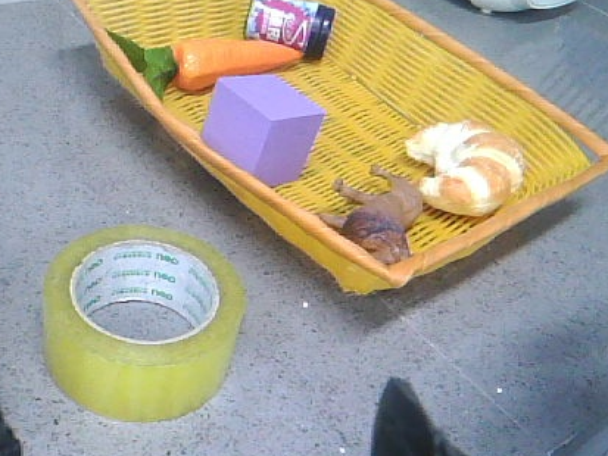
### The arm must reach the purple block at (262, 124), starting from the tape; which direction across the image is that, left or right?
right

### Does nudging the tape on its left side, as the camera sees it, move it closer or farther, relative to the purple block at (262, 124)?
closer

